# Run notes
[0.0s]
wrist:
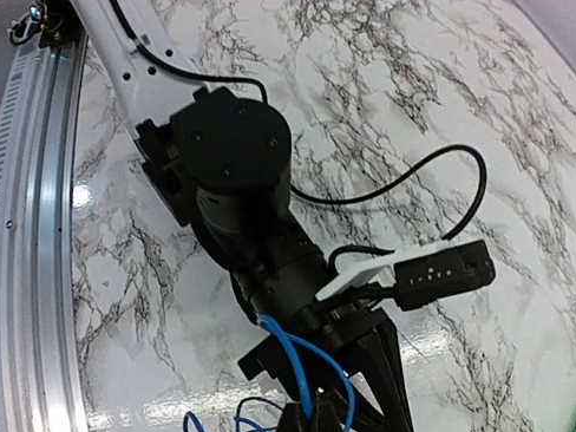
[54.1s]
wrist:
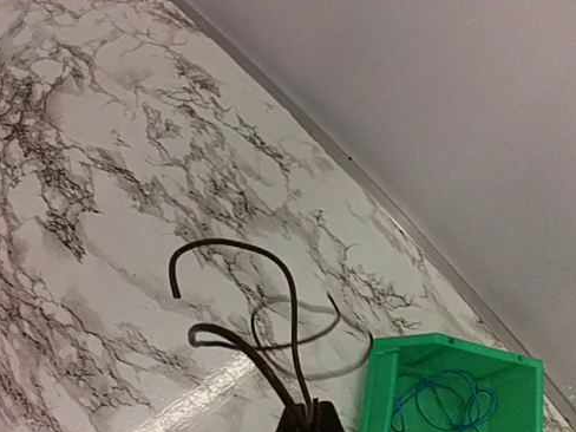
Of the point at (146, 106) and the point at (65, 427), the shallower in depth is the point at (65, 427).
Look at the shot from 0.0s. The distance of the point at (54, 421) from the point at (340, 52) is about 51.0 cm.
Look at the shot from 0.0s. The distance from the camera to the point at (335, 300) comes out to 21.9 cm.
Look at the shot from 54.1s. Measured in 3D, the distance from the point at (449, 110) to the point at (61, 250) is 41.6 cm.
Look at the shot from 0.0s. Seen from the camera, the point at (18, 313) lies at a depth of 32.7 cm.
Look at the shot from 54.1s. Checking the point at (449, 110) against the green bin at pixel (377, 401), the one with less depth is the green bin at pixel (377, 401).
